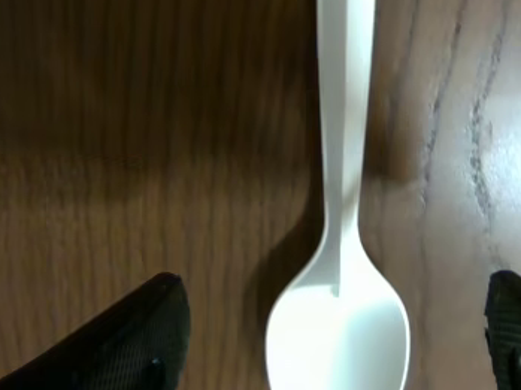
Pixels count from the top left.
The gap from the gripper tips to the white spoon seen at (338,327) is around 3.5 cm.
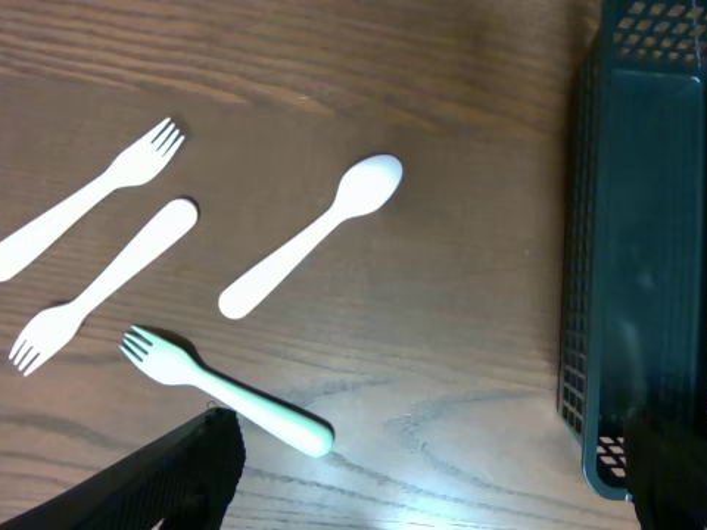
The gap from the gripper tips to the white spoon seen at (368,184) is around 25.7 cm.
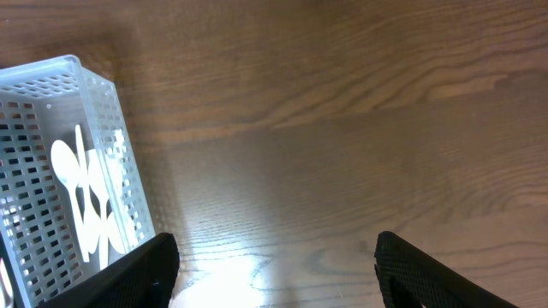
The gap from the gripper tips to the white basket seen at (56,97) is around 40.2 cm.
